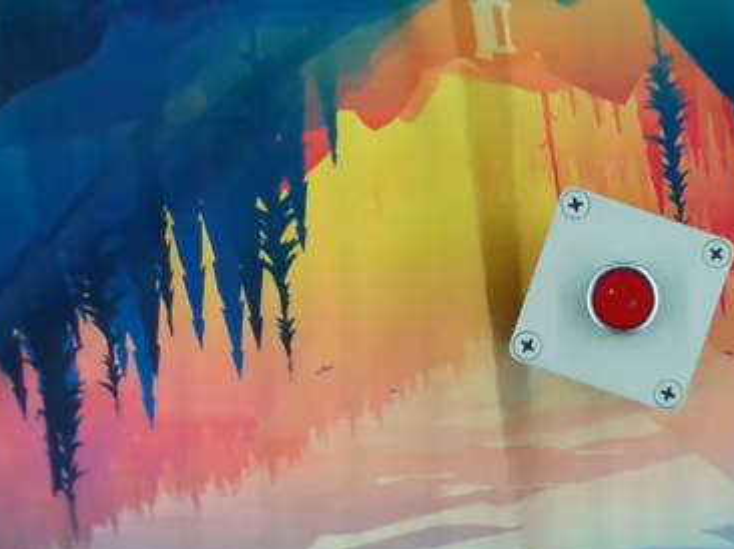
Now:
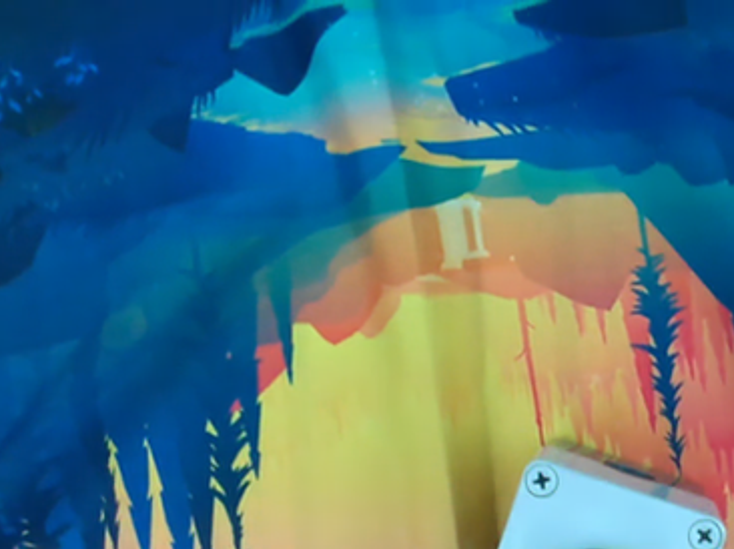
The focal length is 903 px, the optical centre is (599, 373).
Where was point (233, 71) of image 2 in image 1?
out of view
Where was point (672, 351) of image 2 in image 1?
[680, 142]
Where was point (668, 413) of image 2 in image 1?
[675, 198]
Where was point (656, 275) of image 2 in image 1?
[667, 73]
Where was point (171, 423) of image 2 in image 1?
[223, 199]
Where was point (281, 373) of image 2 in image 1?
[326, 156]
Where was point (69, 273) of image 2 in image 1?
[131, 59]
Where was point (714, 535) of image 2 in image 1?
[724, 254]
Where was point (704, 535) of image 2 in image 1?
[716, 253]
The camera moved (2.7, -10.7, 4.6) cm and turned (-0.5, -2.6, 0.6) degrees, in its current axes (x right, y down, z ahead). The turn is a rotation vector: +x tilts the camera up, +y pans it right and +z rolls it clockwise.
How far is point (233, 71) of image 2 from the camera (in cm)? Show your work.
Same point in image 1: out of view, so can't triangulate
Depth ~ 39.2 cm
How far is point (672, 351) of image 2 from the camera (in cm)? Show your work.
Same point in image 1: (680, 142)
Lens distortion: small
With the camera's turn undone = (680, 142) rotated by (0.5, 2.6, -0.6) degrees = (719, 131)
Parallax in y = 131 - 351 = -220 px
Pixels from centre = 131 - 373 = -242 px
Depth = (focal length * move down - pixels from centre * move ahead) / parallax = (903 * (-10.7) - (-242) * 4.6) / (-220) = (-9662.1 - (-1113.2)) / (-220) = -8548.9 / (-220) = 38.9 cm
